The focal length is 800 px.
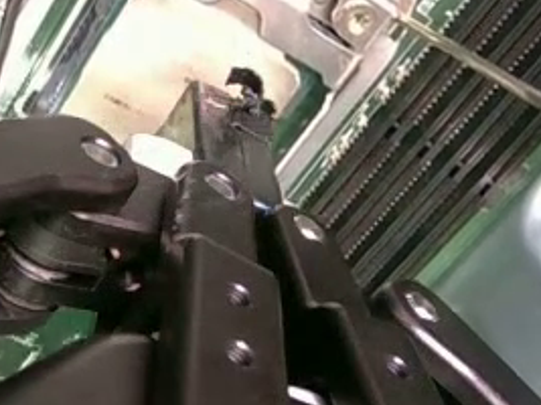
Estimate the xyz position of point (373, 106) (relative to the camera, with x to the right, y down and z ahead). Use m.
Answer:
(0.023, -0.022, 0.190)

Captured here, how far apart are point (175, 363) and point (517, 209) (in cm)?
15.0

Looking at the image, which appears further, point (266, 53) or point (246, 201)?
point (266, 53)

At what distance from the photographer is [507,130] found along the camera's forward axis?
0.200m

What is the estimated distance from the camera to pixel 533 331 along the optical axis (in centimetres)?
19.2

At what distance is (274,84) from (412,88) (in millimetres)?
33

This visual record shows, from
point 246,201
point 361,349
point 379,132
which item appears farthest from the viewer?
point 379,132

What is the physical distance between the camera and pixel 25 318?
10.5 cm

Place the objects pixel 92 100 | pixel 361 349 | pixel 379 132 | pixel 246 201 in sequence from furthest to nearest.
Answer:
pixel 379 132 → pixel 92 100 → pixel 246 201 → pixel 361 349

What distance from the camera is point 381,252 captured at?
0.694ft

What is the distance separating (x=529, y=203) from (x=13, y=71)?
130mm

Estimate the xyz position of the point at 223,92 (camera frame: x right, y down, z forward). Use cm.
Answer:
(-1.0, -2.3, 16.3)

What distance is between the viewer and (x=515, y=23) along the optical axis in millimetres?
183

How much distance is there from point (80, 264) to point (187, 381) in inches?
1.48

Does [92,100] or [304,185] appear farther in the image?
[304,185]

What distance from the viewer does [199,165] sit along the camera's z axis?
0.129 metres

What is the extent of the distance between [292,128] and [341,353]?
96 mm

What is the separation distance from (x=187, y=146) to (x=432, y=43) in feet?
0.216

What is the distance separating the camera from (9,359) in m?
0.214

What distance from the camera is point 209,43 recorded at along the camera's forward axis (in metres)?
0.168

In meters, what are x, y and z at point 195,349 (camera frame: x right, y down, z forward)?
(-0.008, 0.015, 0.081)

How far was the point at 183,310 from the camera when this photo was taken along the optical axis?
0.087 m

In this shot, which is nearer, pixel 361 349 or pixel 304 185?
pixel 361 349
